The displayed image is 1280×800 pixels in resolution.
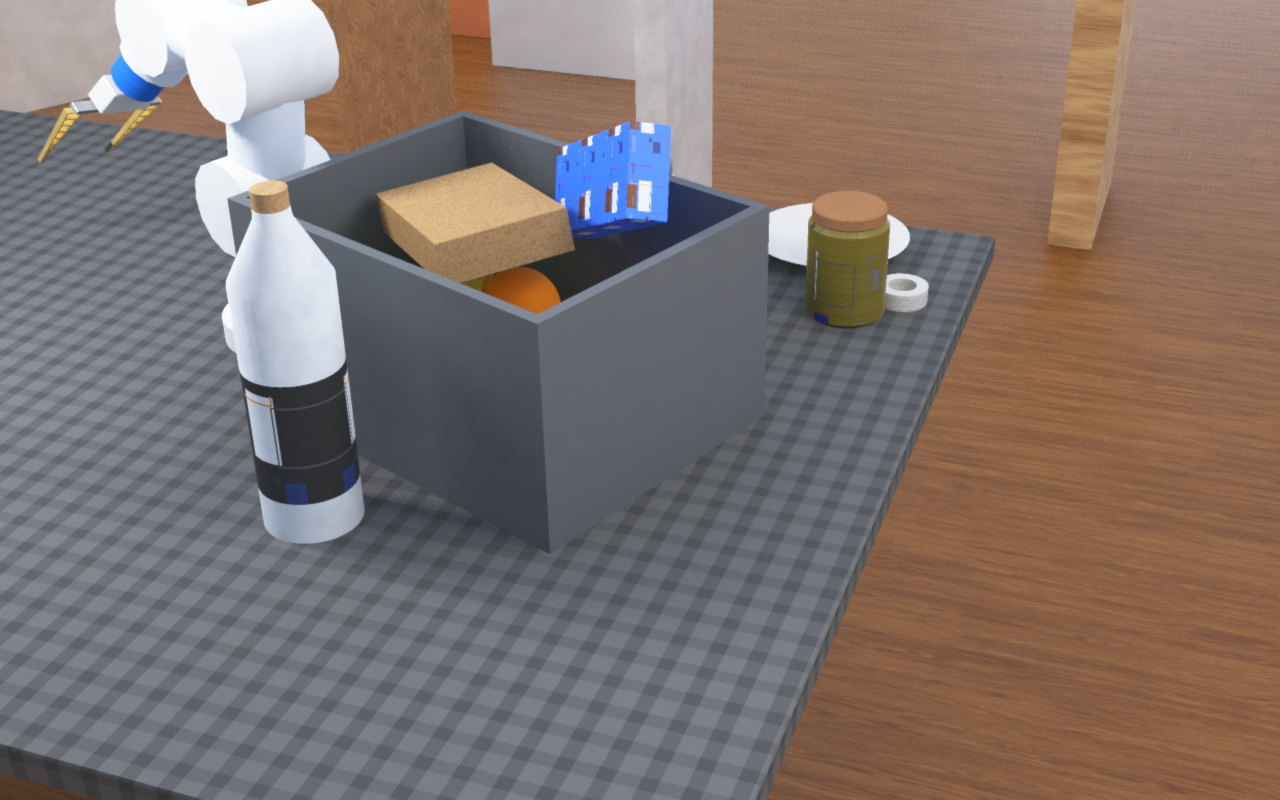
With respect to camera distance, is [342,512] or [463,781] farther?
[342,512]

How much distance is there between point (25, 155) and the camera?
220.1cm

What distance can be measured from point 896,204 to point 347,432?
7.936 feet

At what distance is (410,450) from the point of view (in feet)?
4.763

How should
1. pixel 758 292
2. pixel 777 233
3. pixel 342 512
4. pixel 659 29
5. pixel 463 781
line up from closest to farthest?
1. pixel 463 781
2. pixel 342 512
3. pixel 758 292
4. pixel 777 233
5. pixel 659 29

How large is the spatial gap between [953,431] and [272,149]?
1.504 metres

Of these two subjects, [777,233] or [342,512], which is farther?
[777,233]

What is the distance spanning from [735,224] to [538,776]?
53.2 cm

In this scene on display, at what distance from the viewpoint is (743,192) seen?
3.671 metres

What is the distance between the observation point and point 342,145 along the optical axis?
9.217ft

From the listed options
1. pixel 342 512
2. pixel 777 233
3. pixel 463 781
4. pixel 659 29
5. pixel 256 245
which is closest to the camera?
pixel 463 781

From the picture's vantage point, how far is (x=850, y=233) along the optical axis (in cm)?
166.3

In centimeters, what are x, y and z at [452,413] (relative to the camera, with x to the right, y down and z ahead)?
(-16.1, 1.2, 138.6)

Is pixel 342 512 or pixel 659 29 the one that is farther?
pixel 659 29

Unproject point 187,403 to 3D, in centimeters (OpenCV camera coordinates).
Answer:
(-45.0, 0.3, 160.5)

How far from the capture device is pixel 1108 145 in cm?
335.9

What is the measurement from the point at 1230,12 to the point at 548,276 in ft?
12.367

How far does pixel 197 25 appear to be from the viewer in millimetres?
1517

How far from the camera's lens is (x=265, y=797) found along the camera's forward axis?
1125 millimetres

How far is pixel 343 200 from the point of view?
5.196ft

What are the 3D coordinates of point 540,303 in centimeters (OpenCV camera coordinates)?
(-9.5, -9.2, 153.5)

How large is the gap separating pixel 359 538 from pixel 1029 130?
9.703 feet

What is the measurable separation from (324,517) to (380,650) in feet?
0.547
